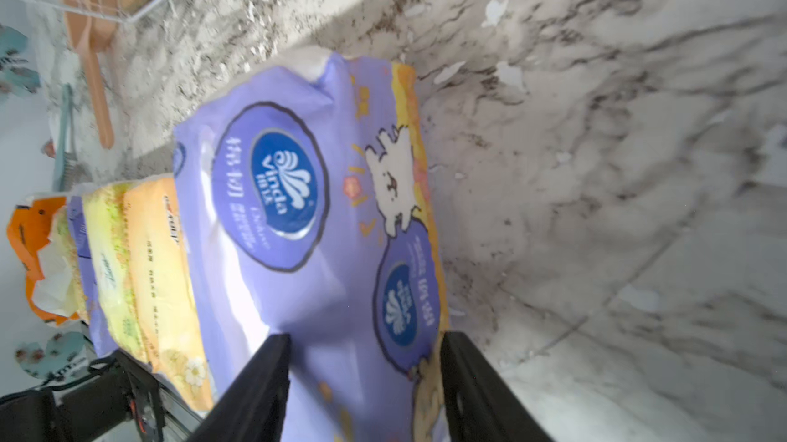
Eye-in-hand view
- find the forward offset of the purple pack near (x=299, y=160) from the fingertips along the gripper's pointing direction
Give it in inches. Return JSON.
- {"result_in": 0.4}
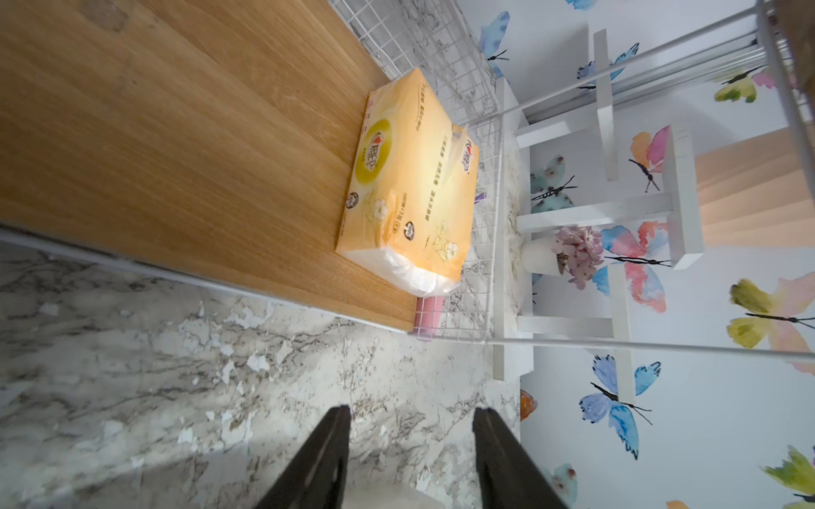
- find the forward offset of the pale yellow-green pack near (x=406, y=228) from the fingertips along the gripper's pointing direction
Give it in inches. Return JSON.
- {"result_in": 3.8}
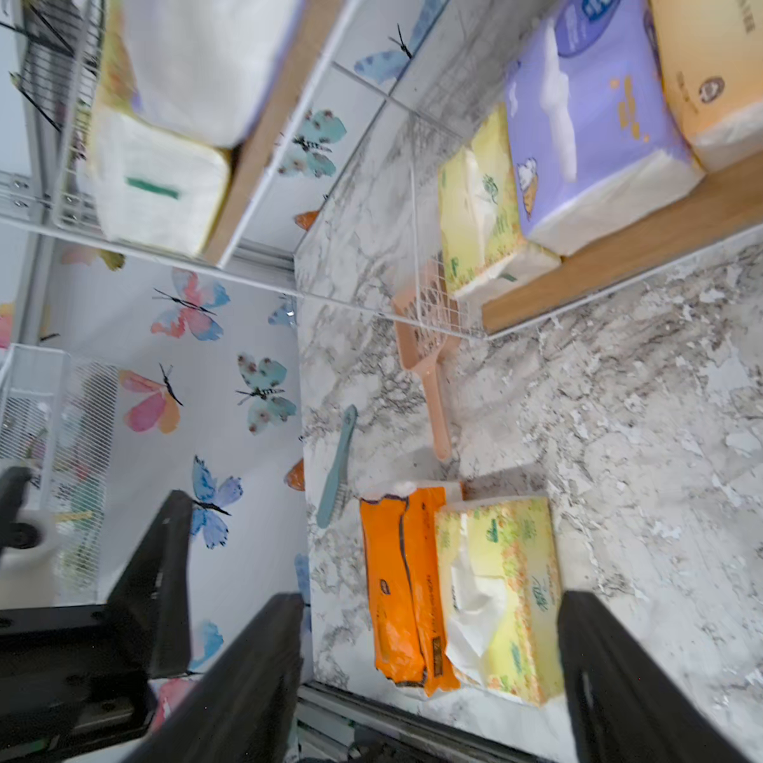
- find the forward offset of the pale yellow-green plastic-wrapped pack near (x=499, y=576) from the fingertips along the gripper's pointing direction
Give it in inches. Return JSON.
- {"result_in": 5.9}
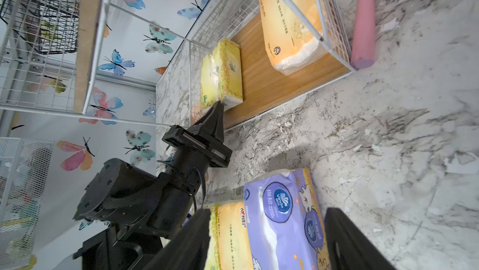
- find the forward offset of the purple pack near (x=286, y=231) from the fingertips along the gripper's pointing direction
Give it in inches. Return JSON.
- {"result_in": 3.0}
